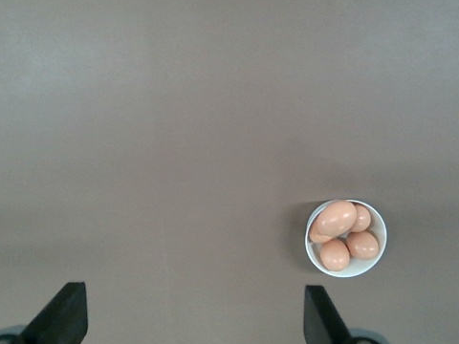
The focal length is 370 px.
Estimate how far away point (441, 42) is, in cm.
53.5
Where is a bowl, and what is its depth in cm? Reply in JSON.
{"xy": [358, 267], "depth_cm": 54.9}
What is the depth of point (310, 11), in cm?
53.0
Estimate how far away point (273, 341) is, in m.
0.61
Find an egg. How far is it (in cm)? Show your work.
Position in the image: (361, 243)
Endpoints: (347, 245), (378, 245)
Span in the image = 378 - 347 = 31 px
Real span ~ 4.2 cm
Distance from the camera = focal length * real span / span in the image = 370 * 4.2 / 31 = 50.1 cm
